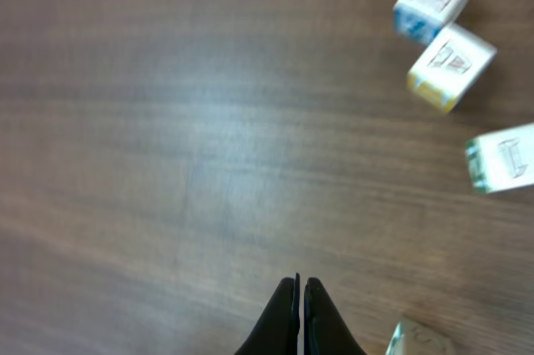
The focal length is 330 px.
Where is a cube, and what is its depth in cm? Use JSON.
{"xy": [510, 153], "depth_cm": 16.3}
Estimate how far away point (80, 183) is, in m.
0.28
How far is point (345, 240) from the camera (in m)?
0.21
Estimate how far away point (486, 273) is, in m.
0.19
